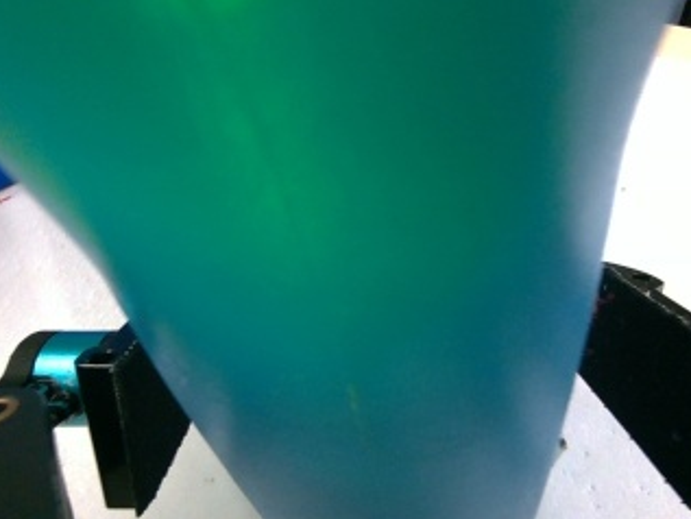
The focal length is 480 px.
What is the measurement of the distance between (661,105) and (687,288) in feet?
0.428

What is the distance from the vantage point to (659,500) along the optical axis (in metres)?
0.131

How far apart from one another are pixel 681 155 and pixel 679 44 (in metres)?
0.121

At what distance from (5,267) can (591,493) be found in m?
0.284

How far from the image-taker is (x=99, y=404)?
0.070 meters

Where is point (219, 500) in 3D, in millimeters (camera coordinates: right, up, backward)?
(-40, -77, -150)

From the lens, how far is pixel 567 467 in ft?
0.461

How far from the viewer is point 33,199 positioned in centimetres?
29.2

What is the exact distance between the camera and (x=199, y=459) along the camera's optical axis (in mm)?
161

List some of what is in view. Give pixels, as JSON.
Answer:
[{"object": "bottle", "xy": [341, 249]}]

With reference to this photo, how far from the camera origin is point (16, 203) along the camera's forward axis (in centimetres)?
29.3

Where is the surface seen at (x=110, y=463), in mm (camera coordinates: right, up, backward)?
(-37, -32, -73)

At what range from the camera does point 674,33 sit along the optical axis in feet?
0.999

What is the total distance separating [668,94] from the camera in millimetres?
259

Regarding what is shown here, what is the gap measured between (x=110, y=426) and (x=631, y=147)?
25.4cm
